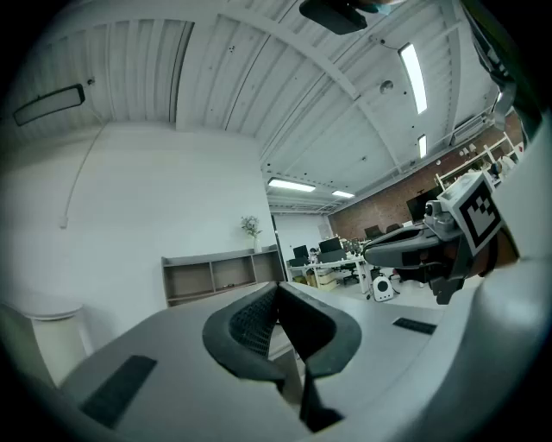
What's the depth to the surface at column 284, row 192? 3.72 meters
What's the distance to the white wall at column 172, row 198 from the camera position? 0.92 meters
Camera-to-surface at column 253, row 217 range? 1.12 meters
